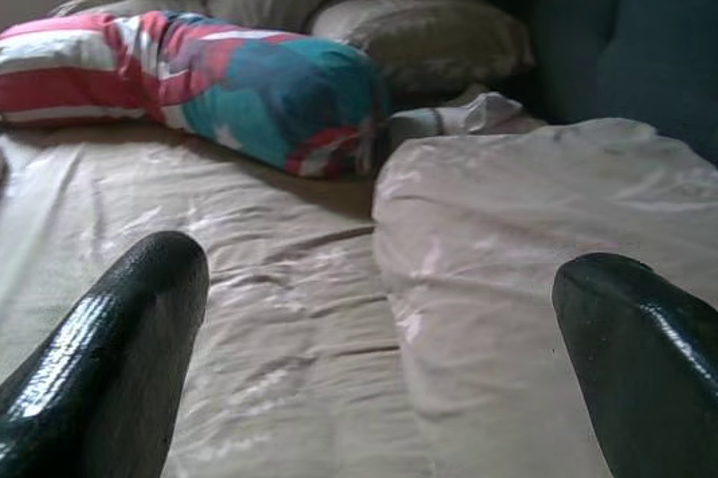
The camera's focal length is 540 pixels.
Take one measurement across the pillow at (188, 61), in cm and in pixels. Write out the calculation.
Actual size ≈ 19.6 cm
Endpoints: (177, 128), (197, 15)
Apparent size = √((197 − 177)² + (128 − 15)²) = 115 px
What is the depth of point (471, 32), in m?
0.928
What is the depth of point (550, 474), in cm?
32.0
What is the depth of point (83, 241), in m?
0.759
